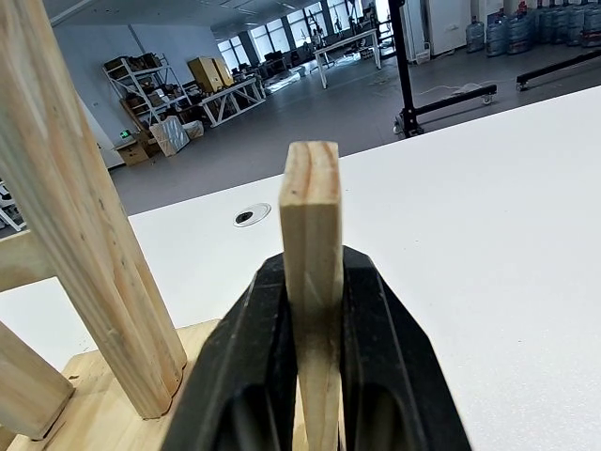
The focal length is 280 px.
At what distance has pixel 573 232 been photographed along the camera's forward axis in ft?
0.670

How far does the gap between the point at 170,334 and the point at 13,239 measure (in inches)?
3.54

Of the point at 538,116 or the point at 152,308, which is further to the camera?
the point at 538,116

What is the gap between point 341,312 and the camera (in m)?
0.067

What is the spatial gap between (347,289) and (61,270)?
130mm

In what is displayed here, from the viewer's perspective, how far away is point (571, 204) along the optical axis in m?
0.225

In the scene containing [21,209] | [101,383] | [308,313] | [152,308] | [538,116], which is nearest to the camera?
[308,313]

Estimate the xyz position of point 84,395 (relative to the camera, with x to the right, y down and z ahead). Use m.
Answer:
(-0.157, 0.107, 0.196)

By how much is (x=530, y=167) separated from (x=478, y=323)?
193 millimetres

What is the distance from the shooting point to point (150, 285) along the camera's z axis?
0.159 metres

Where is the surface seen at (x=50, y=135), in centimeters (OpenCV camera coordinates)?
(-10.1, -4.0, 10.9)

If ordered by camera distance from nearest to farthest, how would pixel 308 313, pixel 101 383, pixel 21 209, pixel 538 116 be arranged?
pixel 308 313 < pixel 21 209 < pixel 101 383 < pixel 538 116

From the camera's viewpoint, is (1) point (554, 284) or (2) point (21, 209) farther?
(1) point (554, 284)

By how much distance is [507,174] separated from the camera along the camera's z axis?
28.2 cm

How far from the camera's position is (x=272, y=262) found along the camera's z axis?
7.8cm

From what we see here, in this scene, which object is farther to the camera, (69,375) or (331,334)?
(69,375)

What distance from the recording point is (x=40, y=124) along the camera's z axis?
106 millimetres

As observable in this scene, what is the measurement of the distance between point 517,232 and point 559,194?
59mm

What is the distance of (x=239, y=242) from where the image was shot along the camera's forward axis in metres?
0.352

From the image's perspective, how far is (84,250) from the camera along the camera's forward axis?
12.2cm

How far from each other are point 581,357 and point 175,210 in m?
0.562

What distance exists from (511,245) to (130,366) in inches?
10.17

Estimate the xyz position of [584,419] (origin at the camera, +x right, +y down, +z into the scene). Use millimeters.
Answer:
(122, 81, 124)
